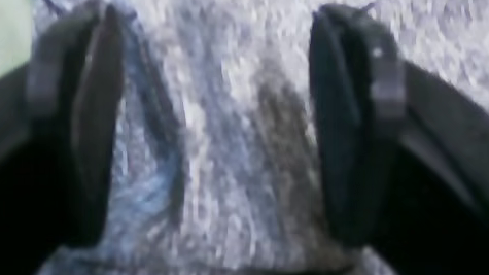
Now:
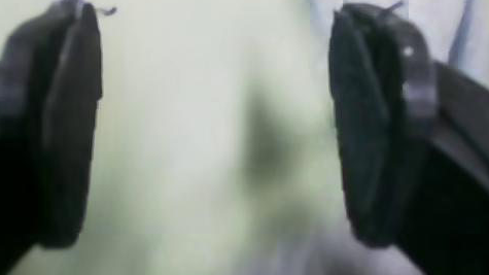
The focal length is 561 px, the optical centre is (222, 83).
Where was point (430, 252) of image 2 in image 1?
on the gripper
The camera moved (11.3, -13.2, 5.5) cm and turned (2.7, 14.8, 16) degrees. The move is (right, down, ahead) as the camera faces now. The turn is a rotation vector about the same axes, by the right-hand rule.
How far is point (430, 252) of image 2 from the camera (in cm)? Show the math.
In image 1: it moves with the camera, so can't triangulate
Depth by eye ≈ 8.0 cm
